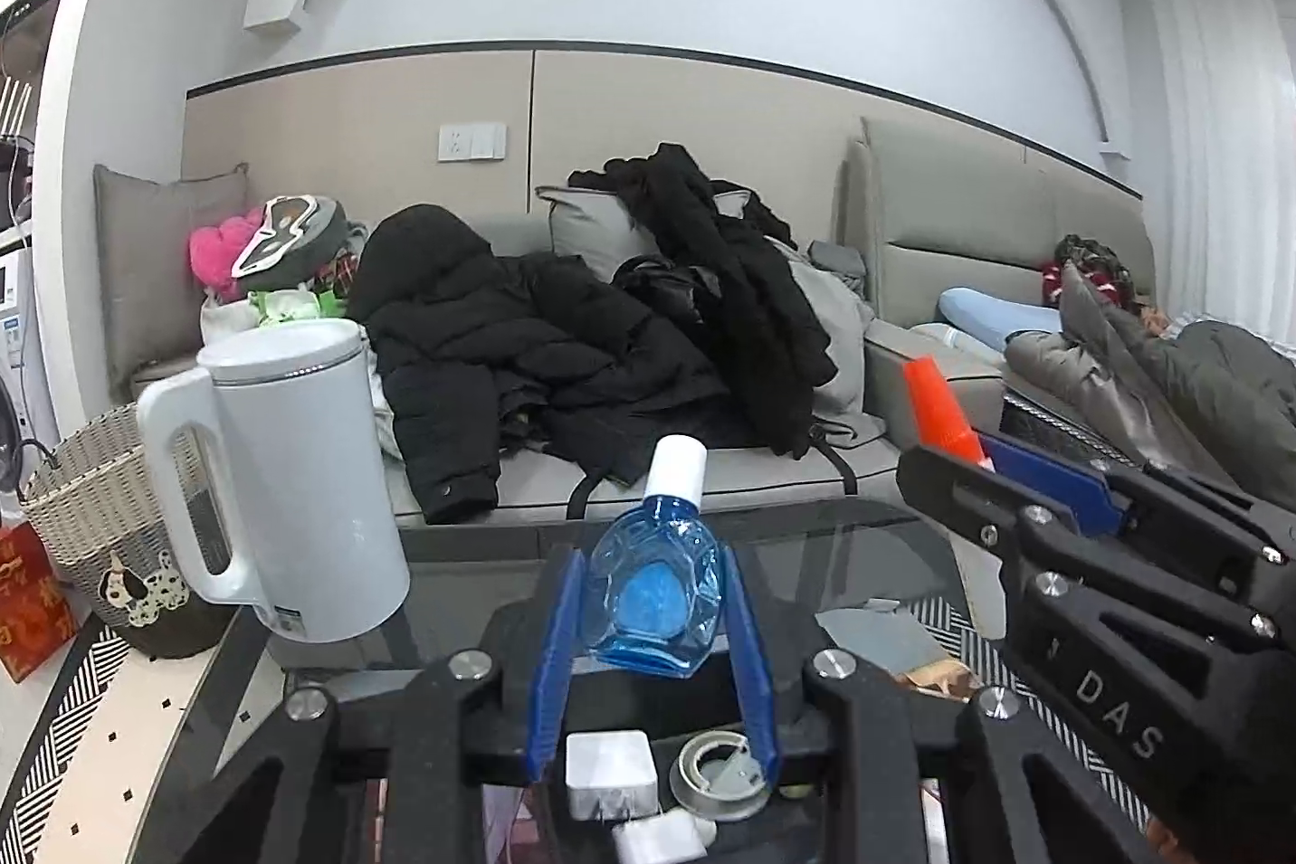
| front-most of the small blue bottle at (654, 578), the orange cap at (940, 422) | the small blue bottle |
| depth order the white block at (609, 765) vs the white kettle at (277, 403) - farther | the white kettle |
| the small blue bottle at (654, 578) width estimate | 25 mm |
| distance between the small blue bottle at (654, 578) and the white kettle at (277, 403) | 300 mm |
